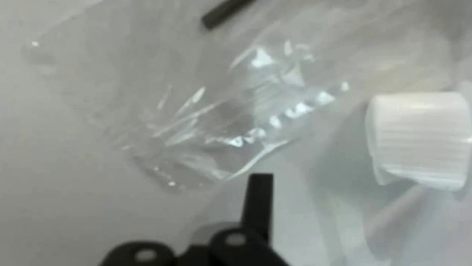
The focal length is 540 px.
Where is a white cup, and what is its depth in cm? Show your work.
Position in the image: (425, 138)
Opposite edges: (420, 93), (423, 184)
Apparent size = sqrt((423 - 420)^2 + (184 - 93)^2) = 91 px
Physical size ≈ 2.6 cm
Depth = focal length * physical size / apparent size = 540 * 2.6 / 91 = 15.4 cm
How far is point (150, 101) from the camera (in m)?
0.153
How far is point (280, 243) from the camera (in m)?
0.203
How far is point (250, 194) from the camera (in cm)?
14.5
